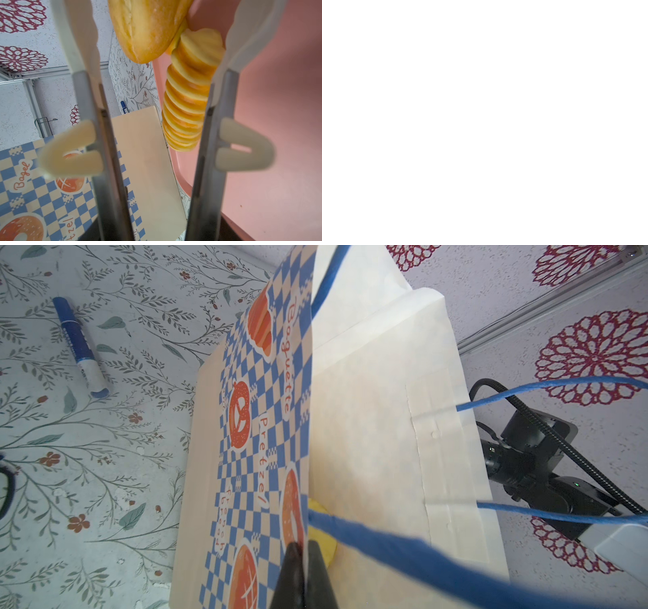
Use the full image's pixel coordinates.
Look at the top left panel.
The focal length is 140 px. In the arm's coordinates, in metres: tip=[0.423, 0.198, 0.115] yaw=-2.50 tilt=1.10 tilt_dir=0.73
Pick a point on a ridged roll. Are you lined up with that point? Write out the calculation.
Ridged roll: at (186, 100)
Going straight down, the gripper lands at: (243, 148)
Gap right in the picture ≈ -0.046 m
Gap up in the picture ≈ 0.037 m
Picture right, in the arm's axes = (cos(yaw), sin(yaw)) = (cos(-2.50), sin(-2.50)) = (-0.801, -0.598)
Picture up, in the arm's axes = (-sin(yaw), cos(yaw)) = (0.598, -0.801)
Move = gap right × picture right + gap up × picture up = -0.046 × (-0.801, -0.598) + 0.037 × (0.598, -0.801) = (0.059, -0.002) m
Goal = tip + move = (0.423, 0.198) + (0.059, -0.002) = (0.482, 0.196) m
Length of the move = √(0.059² + (-0.002)²) = 0.059 m
Lined up (within 0.02 m)? 0.059 ≥ 0.02, so no
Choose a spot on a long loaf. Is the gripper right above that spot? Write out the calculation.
Long loaf: at (146, 27)
Going straight down, the gripper lands at: (243, 148)
Gap right in the picture ≈ -0.071 m
Gap up in the picture ≈ 0.093 m
Picture right, in the arm's axes = (cos(yaw), sin(yaw)) = (cos(-2.50), sin(-2.50)) = (-0.801, -0.598)
Picture up, in the arm's axes = (-sin(yaw), cos(yaw)) = (0.598, -0.801)
Move = gap right × picture right + gap up × picture up = -0.071 × (-0.801, -0.598) + 0.093 × (0.598, -0.801) = (0.112, -0.032) m
Goal = tip + move = (0.423, 0.198) + (0.112, -0.032) = (0.535, 0.166) m
Length of the move = √(0.112² + (-0.032)²) = 0.116 m
Lined up (within 0.02 m)? 0.116 ≥ 0.02, so no
